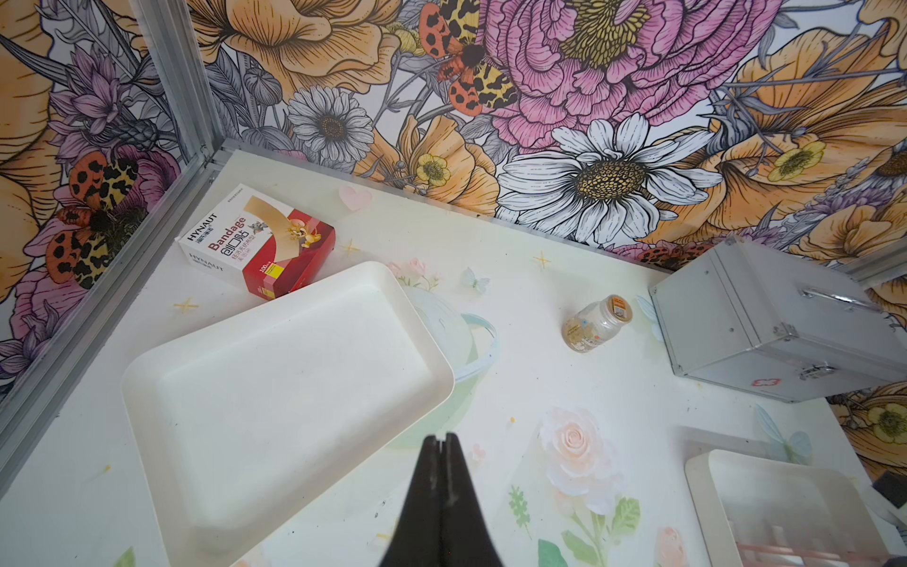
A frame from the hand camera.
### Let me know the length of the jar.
Approximately 10 centimetres

